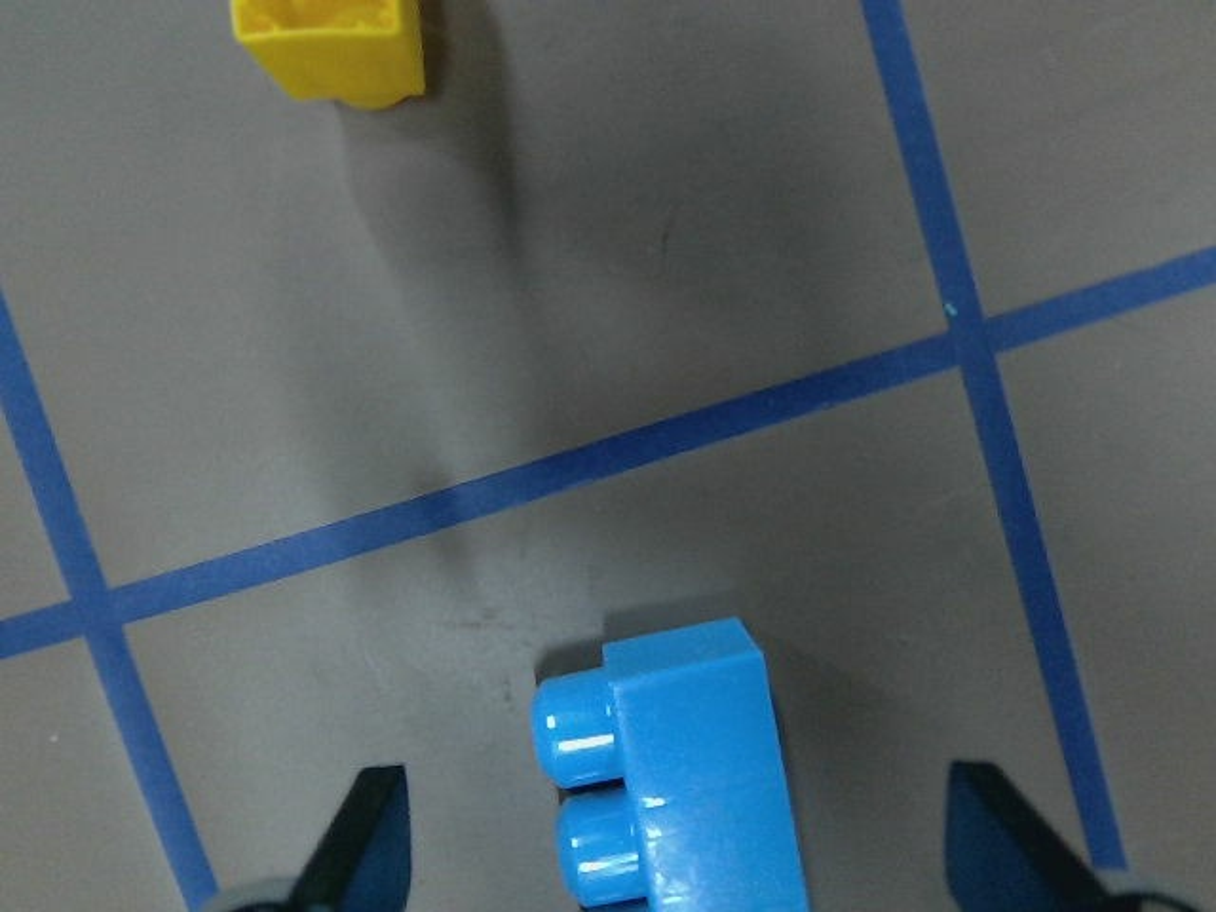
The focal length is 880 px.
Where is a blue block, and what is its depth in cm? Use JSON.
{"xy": [681, 827], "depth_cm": 21.0}
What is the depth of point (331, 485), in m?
0.227
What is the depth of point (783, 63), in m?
0.223
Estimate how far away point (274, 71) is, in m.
0.185
